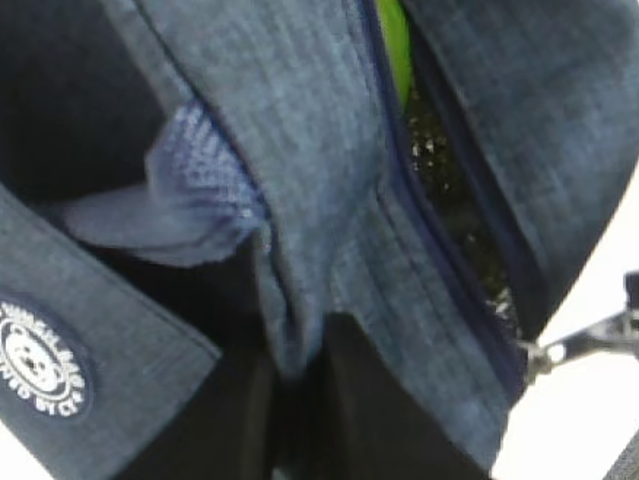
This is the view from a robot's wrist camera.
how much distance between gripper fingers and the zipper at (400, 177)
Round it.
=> 3 cm.
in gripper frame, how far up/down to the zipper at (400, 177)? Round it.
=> Up: 3 cm.
